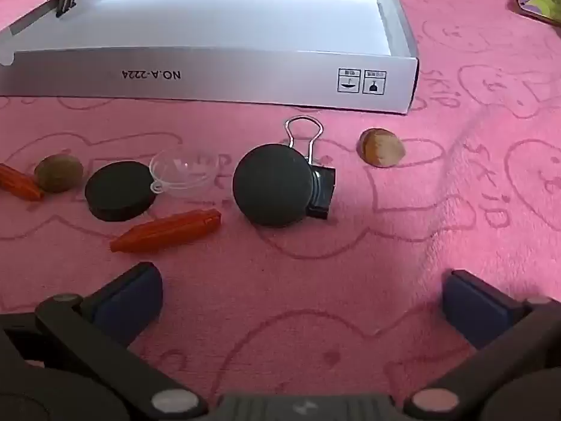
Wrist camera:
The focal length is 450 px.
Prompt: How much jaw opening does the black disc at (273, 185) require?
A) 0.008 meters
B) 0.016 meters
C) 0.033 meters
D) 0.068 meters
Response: C) 0.033 meters

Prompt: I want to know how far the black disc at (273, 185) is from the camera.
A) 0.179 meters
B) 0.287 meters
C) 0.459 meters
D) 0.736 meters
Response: A) 0.179 meters

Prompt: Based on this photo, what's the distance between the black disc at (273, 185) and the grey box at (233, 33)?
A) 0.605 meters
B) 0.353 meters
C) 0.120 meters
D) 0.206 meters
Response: D) 0.206 meters

